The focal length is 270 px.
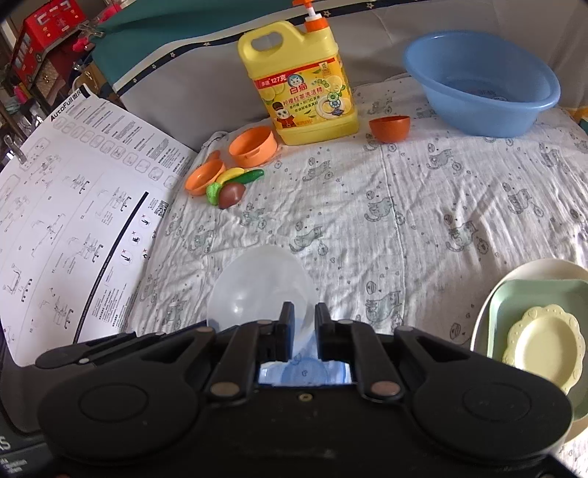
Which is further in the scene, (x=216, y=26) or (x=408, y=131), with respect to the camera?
(x=216, y=26)

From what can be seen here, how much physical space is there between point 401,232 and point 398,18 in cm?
43.4

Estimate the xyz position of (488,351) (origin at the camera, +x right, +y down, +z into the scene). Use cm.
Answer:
(16.3, 9.5, 18.7)

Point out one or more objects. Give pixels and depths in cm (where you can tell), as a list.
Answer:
- cat-print cloth (404, 221): 31.7 cm
- clear plastic bowl (257, 291)

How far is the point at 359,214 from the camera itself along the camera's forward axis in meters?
0.346

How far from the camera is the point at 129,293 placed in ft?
1.509

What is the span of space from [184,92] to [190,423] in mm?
732

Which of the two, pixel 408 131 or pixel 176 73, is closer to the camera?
pixel 408 131

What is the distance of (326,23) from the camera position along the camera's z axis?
12.10 inches

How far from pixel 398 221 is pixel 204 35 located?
589 millimetres

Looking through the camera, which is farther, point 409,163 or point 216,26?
point 216,26

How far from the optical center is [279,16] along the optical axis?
0.433 metres

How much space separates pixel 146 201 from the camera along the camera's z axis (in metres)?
0.560

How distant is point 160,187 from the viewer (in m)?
0.599

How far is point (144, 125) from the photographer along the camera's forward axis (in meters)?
0.639

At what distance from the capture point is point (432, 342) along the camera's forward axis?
0.252 ft

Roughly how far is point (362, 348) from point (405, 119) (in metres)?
0.376

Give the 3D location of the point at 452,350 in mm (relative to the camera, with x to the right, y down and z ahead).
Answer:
(45, 33, 69)
